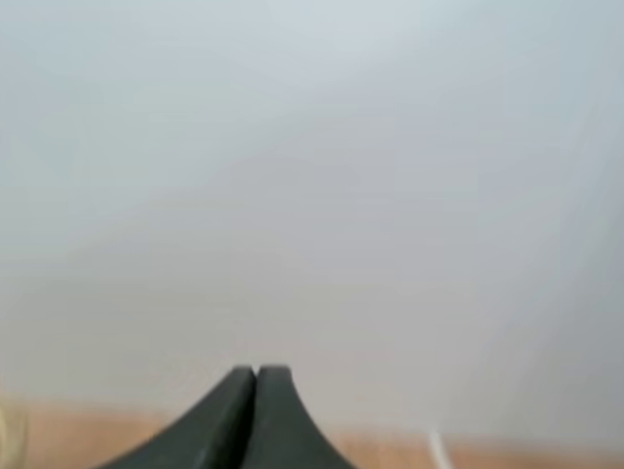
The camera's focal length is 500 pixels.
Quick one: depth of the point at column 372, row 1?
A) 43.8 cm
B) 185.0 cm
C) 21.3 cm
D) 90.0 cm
A) 43.8 cm

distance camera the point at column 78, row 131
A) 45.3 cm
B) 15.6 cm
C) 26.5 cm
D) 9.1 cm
A) 45.3 cm

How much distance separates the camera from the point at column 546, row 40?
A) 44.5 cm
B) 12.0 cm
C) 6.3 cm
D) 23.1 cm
A) 44.5 cm

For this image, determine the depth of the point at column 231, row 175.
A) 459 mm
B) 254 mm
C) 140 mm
A) 459 mm

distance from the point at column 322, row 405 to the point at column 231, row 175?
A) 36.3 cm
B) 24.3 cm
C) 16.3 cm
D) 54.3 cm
B) 24.3 cm

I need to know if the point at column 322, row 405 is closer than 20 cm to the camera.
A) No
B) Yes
A) No

